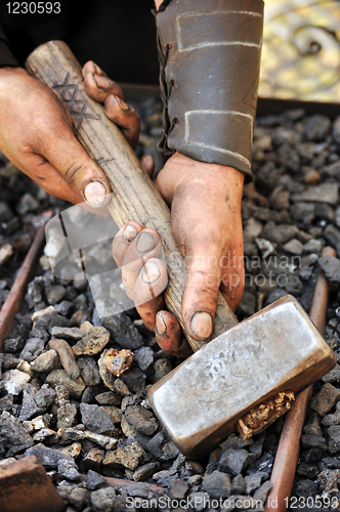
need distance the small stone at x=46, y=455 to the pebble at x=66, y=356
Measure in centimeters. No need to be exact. 9cm
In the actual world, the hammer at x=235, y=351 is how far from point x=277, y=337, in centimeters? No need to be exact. 3cm
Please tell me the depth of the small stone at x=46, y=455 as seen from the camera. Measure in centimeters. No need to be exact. 43cm
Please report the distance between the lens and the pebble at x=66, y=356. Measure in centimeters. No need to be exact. 49cm
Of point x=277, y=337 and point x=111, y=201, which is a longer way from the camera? point x=111, y=201
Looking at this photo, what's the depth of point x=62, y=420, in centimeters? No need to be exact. 46cm
